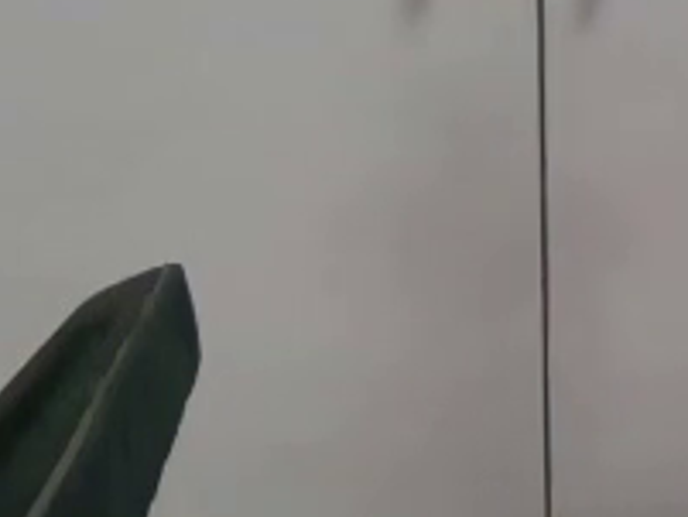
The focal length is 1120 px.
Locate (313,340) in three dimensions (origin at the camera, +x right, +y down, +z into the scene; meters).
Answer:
(-0.017, 0.051, 0.704)

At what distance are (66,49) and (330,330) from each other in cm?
21.5

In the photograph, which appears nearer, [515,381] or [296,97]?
[296,97]

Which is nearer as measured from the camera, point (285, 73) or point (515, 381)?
point (285, 73)

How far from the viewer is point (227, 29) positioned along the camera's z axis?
1.927 feet

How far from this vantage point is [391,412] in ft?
2.405

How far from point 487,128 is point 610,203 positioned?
0.082 meters

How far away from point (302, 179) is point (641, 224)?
0.188m

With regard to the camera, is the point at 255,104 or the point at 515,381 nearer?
the point at 255,104

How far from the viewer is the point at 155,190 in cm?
65.4

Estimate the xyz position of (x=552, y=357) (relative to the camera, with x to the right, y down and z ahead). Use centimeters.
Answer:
(12.9, 6.1, 68.6)

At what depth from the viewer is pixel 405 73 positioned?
58.6cm

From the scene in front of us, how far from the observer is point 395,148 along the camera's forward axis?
0.614 metres

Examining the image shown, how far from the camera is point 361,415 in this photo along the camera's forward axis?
0.739 meters

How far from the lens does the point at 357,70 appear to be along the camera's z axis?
0.590 metres

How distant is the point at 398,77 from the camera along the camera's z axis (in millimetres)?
588

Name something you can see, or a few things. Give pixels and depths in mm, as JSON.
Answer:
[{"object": "cabinet doors", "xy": [539, 128], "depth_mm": 593}]

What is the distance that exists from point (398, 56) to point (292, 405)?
25.9 cm
